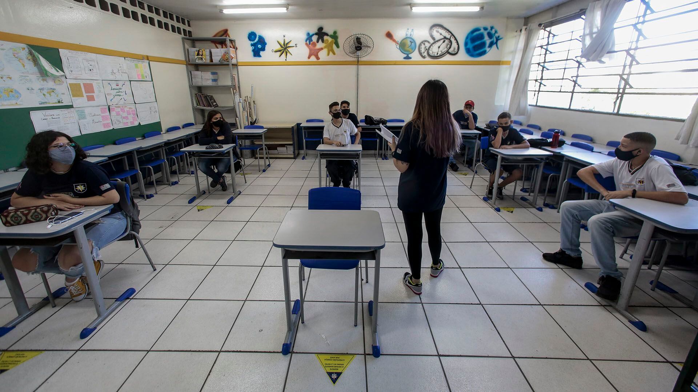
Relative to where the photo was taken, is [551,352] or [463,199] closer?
[551,352]

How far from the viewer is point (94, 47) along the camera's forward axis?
13.6 ft

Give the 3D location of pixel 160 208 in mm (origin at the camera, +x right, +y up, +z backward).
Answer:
(-2599, -175, -4086)

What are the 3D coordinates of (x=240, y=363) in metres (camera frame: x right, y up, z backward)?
(-0.64, -0.99, -1.75)

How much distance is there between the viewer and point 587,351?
71.4 inches

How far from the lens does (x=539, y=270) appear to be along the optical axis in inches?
105

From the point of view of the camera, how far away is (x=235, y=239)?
126 inches

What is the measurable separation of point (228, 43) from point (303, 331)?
6.61 meters

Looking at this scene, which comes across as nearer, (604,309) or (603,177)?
(604,309)

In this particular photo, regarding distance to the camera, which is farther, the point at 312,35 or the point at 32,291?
the point at 312,35

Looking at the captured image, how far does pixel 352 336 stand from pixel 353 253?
65 centimetres

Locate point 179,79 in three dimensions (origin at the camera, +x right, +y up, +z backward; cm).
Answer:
(-356, 246, -621)

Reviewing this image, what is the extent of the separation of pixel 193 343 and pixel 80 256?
0.95 metres

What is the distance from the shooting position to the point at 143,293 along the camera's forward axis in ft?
7.70

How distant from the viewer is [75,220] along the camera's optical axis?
1.82 m

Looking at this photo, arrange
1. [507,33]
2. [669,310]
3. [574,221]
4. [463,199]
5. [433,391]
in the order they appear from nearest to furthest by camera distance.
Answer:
[433,391] → [669,310] → [574,221] → [463,199] → [507,33]

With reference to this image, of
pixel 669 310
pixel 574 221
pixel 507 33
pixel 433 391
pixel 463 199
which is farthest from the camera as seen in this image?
pixel 507 33

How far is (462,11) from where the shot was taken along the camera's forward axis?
19.1 ft

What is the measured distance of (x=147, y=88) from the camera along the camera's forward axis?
5207mm

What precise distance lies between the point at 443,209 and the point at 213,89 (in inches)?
237

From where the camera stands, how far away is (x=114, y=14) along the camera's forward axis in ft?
14.8

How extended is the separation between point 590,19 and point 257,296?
19.8ft

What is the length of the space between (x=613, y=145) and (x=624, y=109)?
1.74ft
